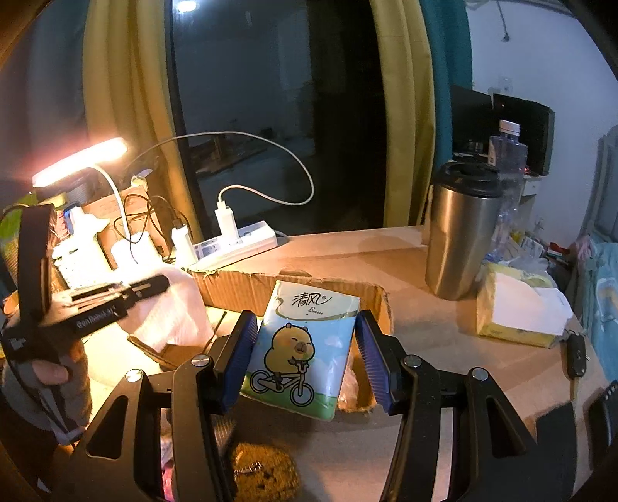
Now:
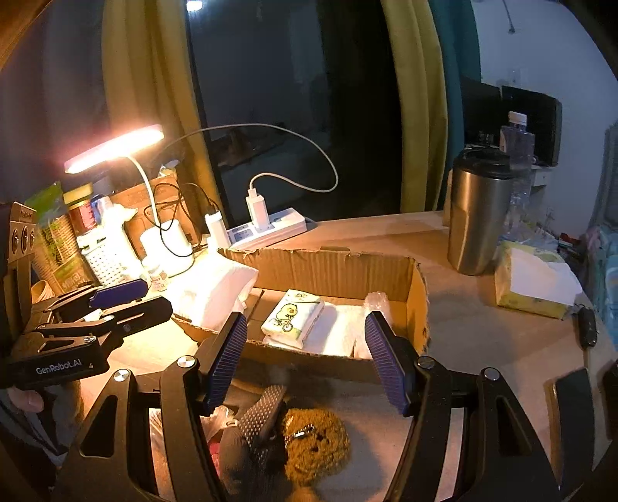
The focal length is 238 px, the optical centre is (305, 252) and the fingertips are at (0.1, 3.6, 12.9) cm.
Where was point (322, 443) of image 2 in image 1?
[269, 481]
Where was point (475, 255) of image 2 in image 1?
[456, 277]
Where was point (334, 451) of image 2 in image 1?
[281, 490]
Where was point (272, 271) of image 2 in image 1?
[232, 293]
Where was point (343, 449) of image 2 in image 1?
[290, 489]
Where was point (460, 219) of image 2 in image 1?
[440, 241]
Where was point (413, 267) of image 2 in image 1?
[380, 297]
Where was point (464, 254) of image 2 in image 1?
[444, 277]
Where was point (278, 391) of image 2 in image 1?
[228, 425]
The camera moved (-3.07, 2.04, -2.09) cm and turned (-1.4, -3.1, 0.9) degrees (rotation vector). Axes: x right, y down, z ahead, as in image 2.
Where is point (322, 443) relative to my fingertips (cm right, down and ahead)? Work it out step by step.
In image 1: (269, 481)
Lens distortion: too large to triangulate
Estimated depth ≈ 13.7 cm
Right of the camera ≈ 1.3 cm
Down from the camera ≈ 14.4 cm
From the fingertips = (right, down, depth) − fingertips = (1.3, 14.4, 13.7) − (0.1, 3.6, 12.9) = (1.2, 10.8, 0.8) cm
Would closing now pinch that exact spot? no
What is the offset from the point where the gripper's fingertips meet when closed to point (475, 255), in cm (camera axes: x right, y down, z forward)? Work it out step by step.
In image 1: (456, 277)
Lens distortion: too large to triangulate
Estimated depth ≈ 26.4 cm
Right of the camera ≈ 23.1 cm
Down from the camera ≈ 0.3 cm
From the fingertips = (right, down, depth) − fingertips = (23.1, 0.3, 26.4) − (0.1, 3.6, 12.9) = (23.0, -3.3, 13.5) cm
Would closing now pinch that exact spot? no
